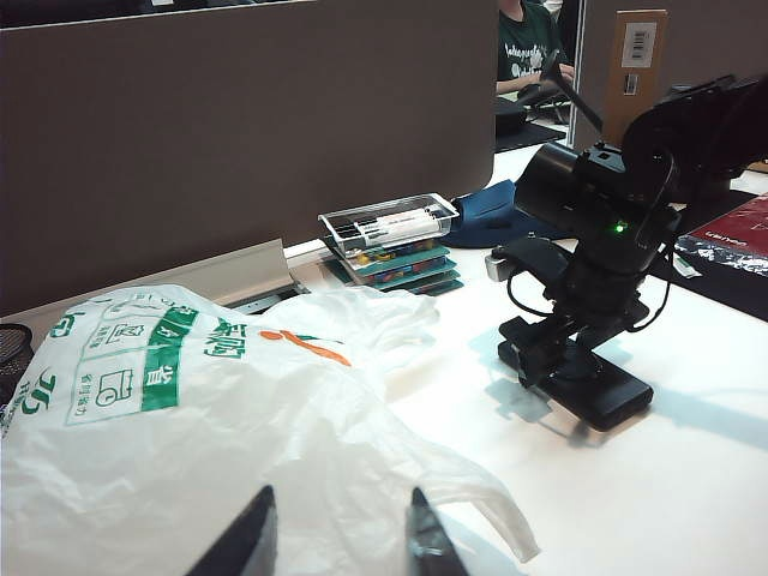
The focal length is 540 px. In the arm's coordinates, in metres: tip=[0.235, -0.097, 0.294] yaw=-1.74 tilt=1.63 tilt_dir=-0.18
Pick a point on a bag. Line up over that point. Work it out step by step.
Bag: pixel (163, 402)
Spot straight below the gripper: below the image
Gap right in the image ≈ -0.148 m
Gap up in the image ≈ 0.199 m
Image right, in the arm's axes = (cos(yaw), sin(yaw)) = (cos(-1.74), sin(-1.74)) = (-0.168, -0.986)
Image up, in the arm's axes = (-sin(yaw), cos(yaw)) = (0.986, -0.168)
Move = gap right × image right + gap up × image up = -0.148 × (-0.168, -0.986) + 0.199 × (0.986, -0.168) = (0.221, 0.112) m
New position = tip + move = (0.235, -0.097) + (0.221, 0.112) = (0.456, 0.015) m
Length of the move = √(0.221² + 0.112²) = 0.248 m
Lined up before the move (within 0.02 m)? 0.248 ≥ 0.02, so no
